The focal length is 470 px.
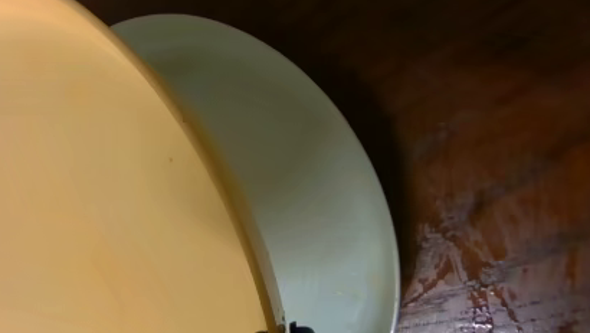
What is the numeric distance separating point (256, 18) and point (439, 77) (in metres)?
0.07

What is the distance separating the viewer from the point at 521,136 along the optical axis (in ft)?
0.47

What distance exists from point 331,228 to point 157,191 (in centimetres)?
6.8

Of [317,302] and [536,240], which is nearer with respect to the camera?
[536,240]

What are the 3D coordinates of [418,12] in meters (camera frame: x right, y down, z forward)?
(0.038, -0.048, 0.150)

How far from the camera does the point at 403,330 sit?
0.563 ft

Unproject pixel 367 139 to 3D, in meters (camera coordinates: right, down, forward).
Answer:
(0.025, -0.009, 0.164)

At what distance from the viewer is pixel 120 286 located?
0.14 m

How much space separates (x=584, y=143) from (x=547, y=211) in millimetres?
22

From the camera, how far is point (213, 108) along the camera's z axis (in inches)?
6.95

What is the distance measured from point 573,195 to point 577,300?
0.111 feet

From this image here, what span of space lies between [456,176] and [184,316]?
9.6 centimetres

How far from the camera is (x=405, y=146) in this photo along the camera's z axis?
159mm

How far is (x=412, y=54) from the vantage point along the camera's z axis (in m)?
0.15

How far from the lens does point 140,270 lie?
13.1cm

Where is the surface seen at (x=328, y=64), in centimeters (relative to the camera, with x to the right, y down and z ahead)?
(1.1, -3.5, 16.5)

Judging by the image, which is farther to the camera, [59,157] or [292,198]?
[292,198]

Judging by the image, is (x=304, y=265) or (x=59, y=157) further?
(x=304, y=265)

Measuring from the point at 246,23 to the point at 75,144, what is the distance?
77mm

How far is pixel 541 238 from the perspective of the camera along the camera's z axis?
0.15 m

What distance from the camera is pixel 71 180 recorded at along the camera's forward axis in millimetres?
136
